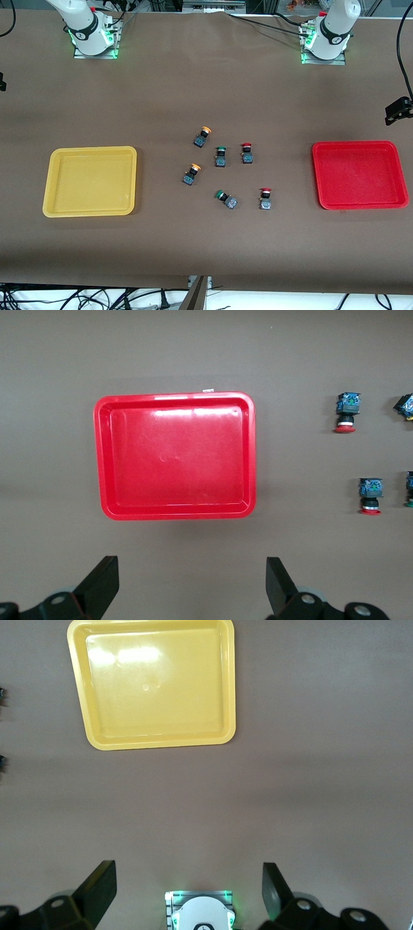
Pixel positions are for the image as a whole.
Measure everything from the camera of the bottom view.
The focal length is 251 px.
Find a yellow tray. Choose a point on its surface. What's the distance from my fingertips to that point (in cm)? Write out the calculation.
Where the fingertips would meet: at (191, 867), depth ≈ 16.4 cm
Yellow tray: at (155, 682), depth ≈ 54.9 cm
Ahead = object depth - fingertip depth = 54.9 - 16.4 = 38.5 cm
Right of the fingertips ≈ -10.6 cm
Down from the fingertips ≈ -26.8 cm
Straight-line distance = sqrt(ahead^2 + right^2 + down^2) = sqrt(38.5^2 + (-10.6)^2 + (-26.8)^2) = 48.1 cm
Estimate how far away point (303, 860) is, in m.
0.695
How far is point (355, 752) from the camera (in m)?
0.604
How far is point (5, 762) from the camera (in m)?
0.596
